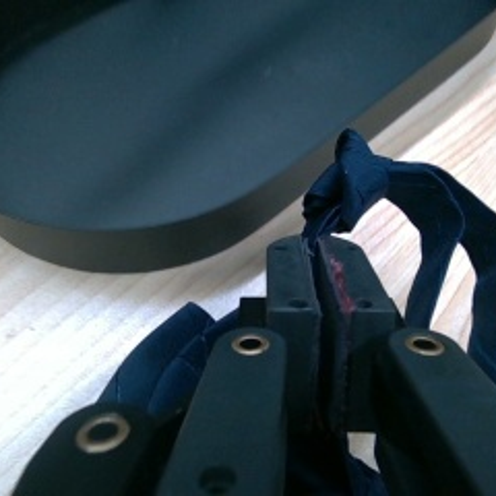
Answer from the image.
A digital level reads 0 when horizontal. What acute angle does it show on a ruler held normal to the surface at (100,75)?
89°.

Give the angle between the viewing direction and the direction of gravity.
28°.

